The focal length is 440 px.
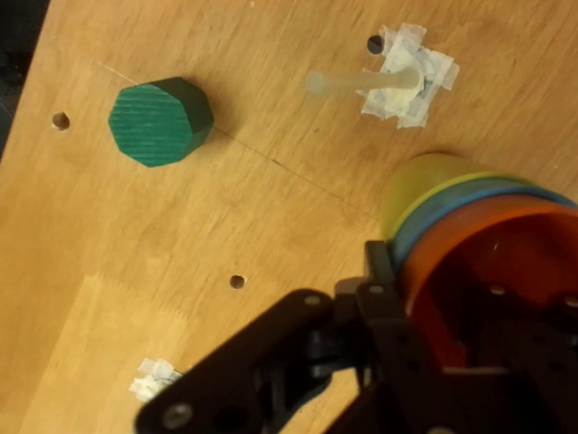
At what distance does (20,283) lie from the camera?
0.973 ft

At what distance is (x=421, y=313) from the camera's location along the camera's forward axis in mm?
167

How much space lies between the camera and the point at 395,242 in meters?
0.160

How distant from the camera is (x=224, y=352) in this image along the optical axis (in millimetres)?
100

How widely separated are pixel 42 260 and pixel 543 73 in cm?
30.8

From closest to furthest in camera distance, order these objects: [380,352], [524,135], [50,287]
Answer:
[380,352]
[524,135]
[50,287]

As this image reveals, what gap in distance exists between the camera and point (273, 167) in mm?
250

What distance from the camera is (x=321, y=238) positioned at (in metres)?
0.262

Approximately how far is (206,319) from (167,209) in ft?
0.252

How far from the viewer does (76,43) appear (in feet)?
0.782

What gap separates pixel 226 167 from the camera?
0.253 meters

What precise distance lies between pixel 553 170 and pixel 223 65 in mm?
187

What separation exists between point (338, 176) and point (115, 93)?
12.7cm

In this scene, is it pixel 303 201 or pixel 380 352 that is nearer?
pixel 380 352

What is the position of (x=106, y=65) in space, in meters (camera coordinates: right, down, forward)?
(-0.095, -0.079, 0.241)

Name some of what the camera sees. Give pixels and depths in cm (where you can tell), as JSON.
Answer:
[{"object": "green many-sided block", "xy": [150, 125], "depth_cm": 20.9}, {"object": "slim translucent stick", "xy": [350, 82]}, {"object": "grained wooden table", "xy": [278, 211], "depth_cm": 25.9}]

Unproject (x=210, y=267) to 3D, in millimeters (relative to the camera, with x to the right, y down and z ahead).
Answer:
(-48, 31, 277)

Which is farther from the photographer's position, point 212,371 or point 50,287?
point 50,287
